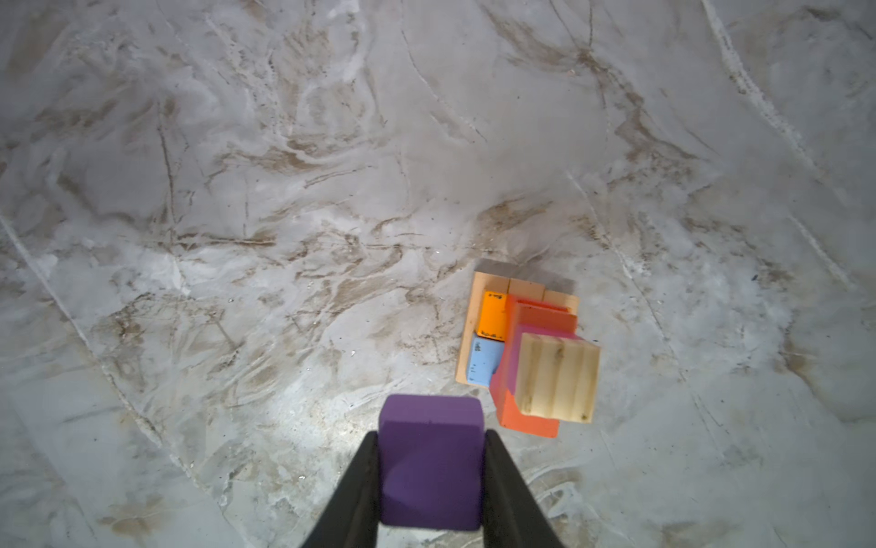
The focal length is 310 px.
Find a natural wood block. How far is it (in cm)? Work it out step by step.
Position in the image: (558, 364)
Endpoints: (551, 417), (561, 338)
Apparent size = √((561 − 551)² + (417 − 338)²) = 80 px
Physical size ≈ 3.1 cm
Distance from the camera = focal length × physical size / apparent size = 310 × 3.1 / 80 = 12.0 cm
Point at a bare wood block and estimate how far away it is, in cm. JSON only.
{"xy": [485, 282], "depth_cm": 21.8}
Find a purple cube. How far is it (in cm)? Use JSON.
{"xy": [430, 434], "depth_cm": 8.4}
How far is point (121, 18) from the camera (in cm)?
24.1
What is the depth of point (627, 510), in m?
0.229
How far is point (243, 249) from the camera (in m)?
0.240
